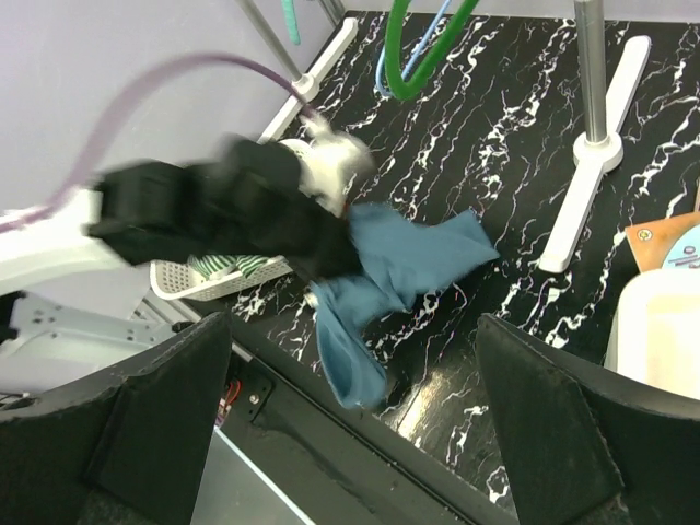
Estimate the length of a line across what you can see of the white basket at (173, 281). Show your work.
Physical size ≈ 23.1 cm
Edges: (151, 282), (277, 277)
Size in the image = √((277 - 151)² + (282 - 277)²) = 126 px
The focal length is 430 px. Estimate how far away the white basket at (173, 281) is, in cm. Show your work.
Depth = focal length × physical size / size in the image = 430 × 23.1 / 126 = 78.8 cm
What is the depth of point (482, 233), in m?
0.603
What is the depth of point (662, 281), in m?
0.250
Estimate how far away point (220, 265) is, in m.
0.688
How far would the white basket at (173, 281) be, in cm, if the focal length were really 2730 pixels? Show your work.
Depth = focal length × physical size / size in the image = 2730 × 23.1 / 126 = 500.5 cm
